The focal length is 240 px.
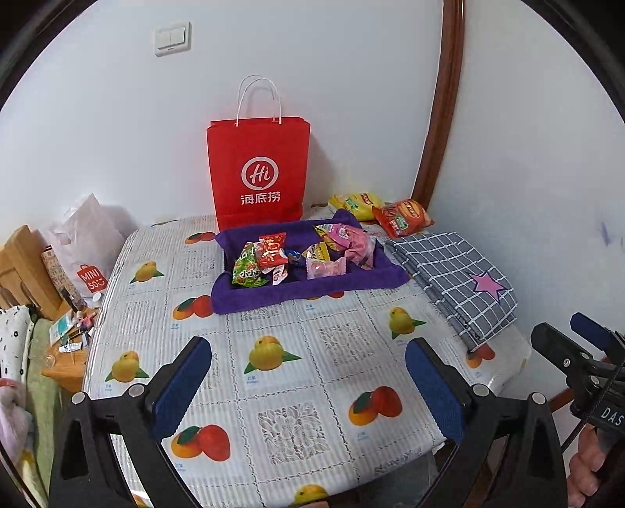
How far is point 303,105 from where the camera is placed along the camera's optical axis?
0.516 metres

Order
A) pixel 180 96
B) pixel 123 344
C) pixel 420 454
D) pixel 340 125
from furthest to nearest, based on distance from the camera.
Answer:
pixel 340 125 → pixel 180 96 → pixel 123 344 → pixel 420 454

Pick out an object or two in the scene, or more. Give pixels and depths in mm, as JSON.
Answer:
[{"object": "purple tray", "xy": [274, 297], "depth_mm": 413}, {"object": "bench", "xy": [274, 375], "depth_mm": 319}]

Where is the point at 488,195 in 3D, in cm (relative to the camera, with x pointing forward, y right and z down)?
(53.2, 52.9, -22.2)

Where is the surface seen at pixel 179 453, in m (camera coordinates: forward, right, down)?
(0.209, -0.166, 0.235)

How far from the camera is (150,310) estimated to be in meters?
0.379

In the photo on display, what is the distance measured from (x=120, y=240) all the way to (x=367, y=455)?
2.504 ft

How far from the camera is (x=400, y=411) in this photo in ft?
0.928

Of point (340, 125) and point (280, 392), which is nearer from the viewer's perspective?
point (280, 392)

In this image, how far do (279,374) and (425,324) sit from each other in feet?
0.919

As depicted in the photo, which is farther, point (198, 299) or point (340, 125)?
point (340, 125)

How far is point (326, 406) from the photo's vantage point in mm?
288

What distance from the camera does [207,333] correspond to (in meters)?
0.361

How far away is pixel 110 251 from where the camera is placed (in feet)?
1.613

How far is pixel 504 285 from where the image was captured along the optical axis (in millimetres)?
457

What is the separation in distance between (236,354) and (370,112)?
69.5cm

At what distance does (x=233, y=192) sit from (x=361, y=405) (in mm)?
500

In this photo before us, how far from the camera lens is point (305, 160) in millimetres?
515
